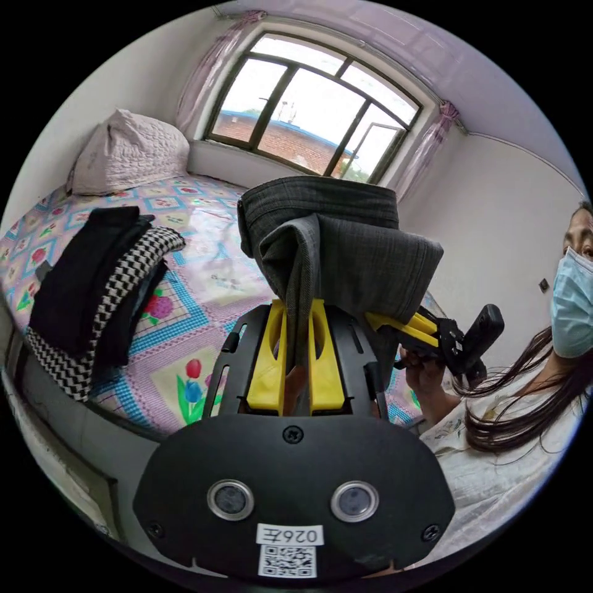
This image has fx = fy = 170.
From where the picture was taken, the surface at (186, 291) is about 42.2 centimetres away.
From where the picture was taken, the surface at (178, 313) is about 36.8 centimetres away.
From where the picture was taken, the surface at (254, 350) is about 8.2 centimetres away.
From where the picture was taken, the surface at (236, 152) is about 125.0 centimetres away.
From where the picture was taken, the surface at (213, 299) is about 45.1 centimetres away.
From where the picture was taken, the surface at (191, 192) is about 87.8 centimetres away.
